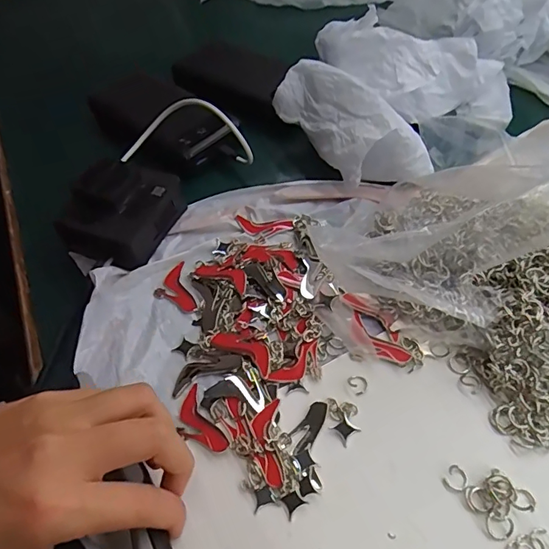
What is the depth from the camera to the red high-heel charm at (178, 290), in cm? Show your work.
Edges: (176, 264), (191, 312)
Physical span across the view ≈ 3.6 cm
Span in the image = sqrt((191 - 176)^2 + (312 - 264)^2) = 50 px
Focal length ≈ 470 px
Distance from the camera = focal length * physical span / span in the image = 470 * 3.6 / 50 = 33.8 cm
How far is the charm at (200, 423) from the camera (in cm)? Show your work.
Edges: (189, 389), (223, 451)
Physical span across the view ≈ 4.2 cm
Span in the image = sqrt((223 - 189)^2 + (451 - 389)^2) = 71 px
Distance from the camera = focal length * physical span / span in the image = 470 * 4.2 / 71 = 27.8 cm
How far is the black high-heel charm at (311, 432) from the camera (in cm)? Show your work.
Edges: (327, 407), (293, 452)
Physical span across the view ≈ 3.2 cm
Span in the image = sqrt((327 - 293)^2 + (452 - 407)^2) = 56 px
Distance from the camera = focal length * physical span / span in the image = 470 * 3.2 / 56 = 26.9 cm
